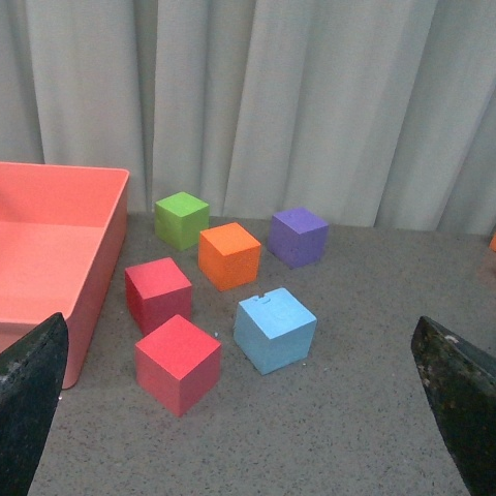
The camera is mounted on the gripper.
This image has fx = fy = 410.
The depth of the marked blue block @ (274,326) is 42 centimetres.
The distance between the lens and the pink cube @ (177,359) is 38 centimetres.
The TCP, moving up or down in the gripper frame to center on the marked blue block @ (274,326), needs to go 20 centimetres down.
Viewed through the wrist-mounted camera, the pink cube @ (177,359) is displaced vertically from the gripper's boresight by 20 centimetres down.
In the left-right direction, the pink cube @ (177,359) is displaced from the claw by 3 centimetres to the left.
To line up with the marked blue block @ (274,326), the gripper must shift right.
